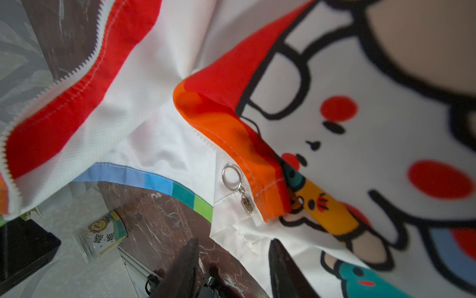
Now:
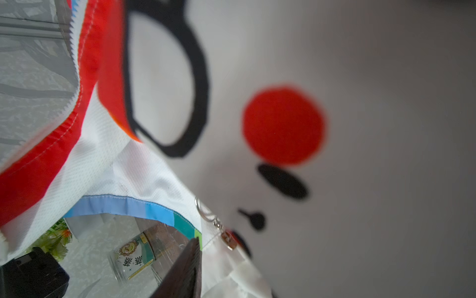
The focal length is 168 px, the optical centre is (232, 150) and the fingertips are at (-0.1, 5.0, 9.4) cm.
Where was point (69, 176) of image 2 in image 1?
[95, 137]
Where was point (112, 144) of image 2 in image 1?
[143, 112]
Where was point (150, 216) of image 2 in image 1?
[148, 186]
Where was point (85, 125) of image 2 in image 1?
[112, 91]
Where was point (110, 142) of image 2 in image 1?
[142, 110]
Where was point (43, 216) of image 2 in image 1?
[62, 174]
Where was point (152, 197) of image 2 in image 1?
[154, 168]
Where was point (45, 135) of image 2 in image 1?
[57, 94]
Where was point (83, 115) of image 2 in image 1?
[109, 81]
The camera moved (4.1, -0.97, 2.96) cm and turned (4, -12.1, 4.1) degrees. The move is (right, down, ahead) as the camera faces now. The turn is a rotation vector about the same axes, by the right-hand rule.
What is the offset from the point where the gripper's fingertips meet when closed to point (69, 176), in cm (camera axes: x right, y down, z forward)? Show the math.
Match in image 1: (95, 137)
Lens distortion: small
Corrected for the turn = (95, 137) rotated by (-4, 12.1, -4.1) degrees = (146, 157)
Disparity in x = 146 - 69 = 77 px
Pixels from centre = 146 - 232 = -86 px
Depth = (focal length * move right - pixels from centre * move ahead) / disparity = (168 * 4.1 - (-86) * 2.96) / 77 = (688.8 - (-254.56)) / 77 = 943.36 / 77 = 12.3 cm
Right of the camera = (x - centre x) * depth / focal length = (69 - 232) * 12.3 / 168 = -11.9 cm
Down from the camera = (y - centre y) * depth / focal length = (176 - 150) * 12.3 / 168 = 1.9 cm
Offset = (right, down, depth) - fingertips = (-11.9, 1.9, 12.3) - (-0.1, 5.0, 9.4) = (-11.8, -3.1, 2.9) cm
Is that point where the fingertips would close? no
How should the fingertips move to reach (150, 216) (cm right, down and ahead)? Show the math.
Match in image 1: (148, 186)
Lens distortion: small
Corrected for the turn = (148, 186) rotated by (-4, 12.1, -4.1) degrees = (191, 200)
Disparity in x = 191 - 150 = 41 px
Pixels from centre = 191 - 232 = -41 px
Depth = (focal length * move right - pixels from centre * move ahead) / disparity = (168 * 4.1 - (-41) * 2.96) / 41 = (688.8 - (-121.36)) / 41 = 810.16 / 41 = 19.8 cm
Right of the camera ~ -9.6 cm
Down from the camera ~ 7.3 cm
Offset = (right, down, depth) - fingertips = (-9.6, 7.3, 19.8) - (-0.1, 5.0, 9.4) = (-9.5, 2.3, 10.4) cm
Is that point where the fingertips would close? no
